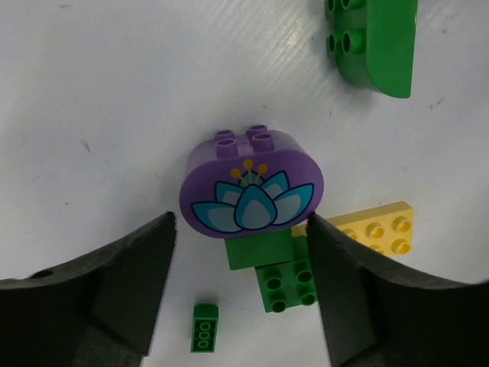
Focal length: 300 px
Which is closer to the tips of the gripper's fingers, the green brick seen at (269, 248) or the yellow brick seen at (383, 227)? the green brick
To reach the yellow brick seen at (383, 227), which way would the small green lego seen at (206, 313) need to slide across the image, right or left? right
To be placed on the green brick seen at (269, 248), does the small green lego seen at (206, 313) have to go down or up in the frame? up
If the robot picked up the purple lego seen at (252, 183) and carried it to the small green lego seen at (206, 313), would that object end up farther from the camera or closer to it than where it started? farther
